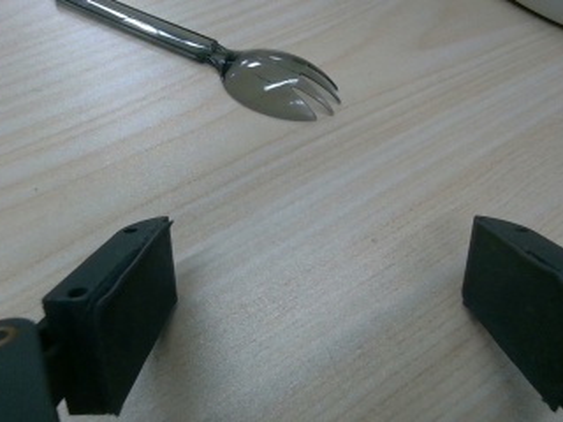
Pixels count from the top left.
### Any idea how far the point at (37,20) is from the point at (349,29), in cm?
~13.1 centimeters

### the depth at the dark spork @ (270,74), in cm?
~14.6 centimeters

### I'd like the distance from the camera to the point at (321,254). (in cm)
~11.2 centimeters

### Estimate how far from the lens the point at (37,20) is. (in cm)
~16.2 centimeters

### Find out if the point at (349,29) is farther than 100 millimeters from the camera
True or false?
true

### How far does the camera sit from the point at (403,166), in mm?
~127 millimeters

